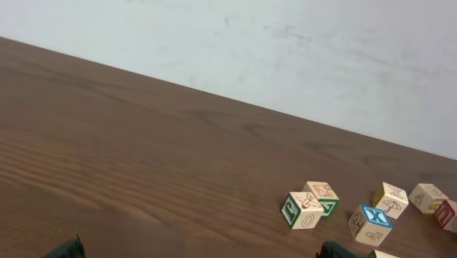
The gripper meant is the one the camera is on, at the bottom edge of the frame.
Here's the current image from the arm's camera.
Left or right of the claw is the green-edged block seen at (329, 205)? right
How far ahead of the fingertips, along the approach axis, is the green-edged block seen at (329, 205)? 230 mm
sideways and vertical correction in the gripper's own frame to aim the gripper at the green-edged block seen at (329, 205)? right 146 mm, then down 155 mm
